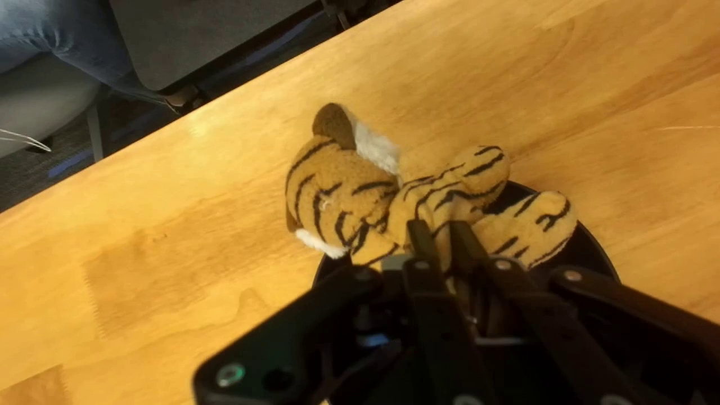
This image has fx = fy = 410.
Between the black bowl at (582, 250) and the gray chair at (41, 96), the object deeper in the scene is the gray chair.
